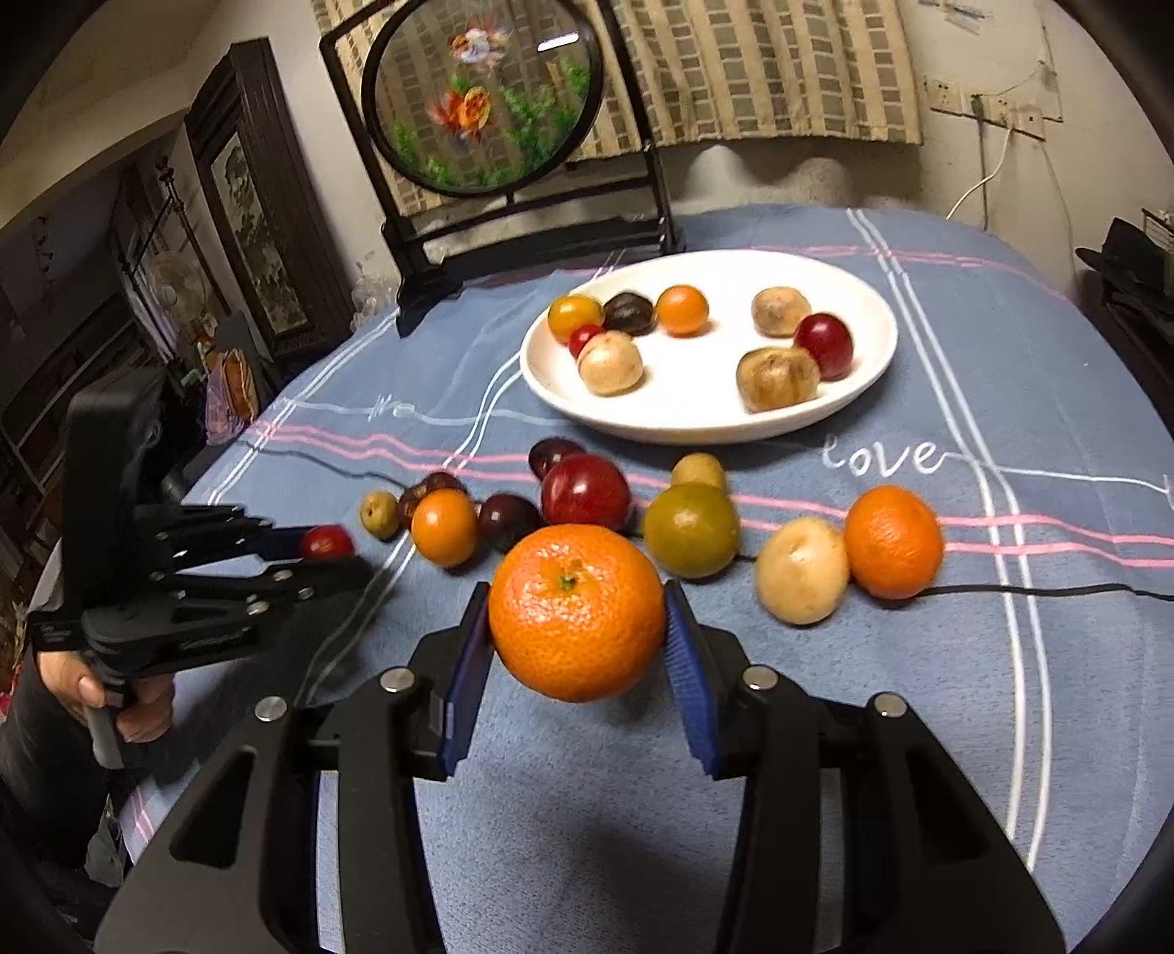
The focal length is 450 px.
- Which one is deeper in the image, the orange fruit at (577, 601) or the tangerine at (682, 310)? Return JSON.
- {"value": "tangerine"}
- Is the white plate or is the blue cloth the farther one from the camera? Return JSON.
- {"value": "white plate"}
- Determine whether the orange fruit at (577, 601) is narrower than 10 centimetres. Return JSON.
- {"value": true}
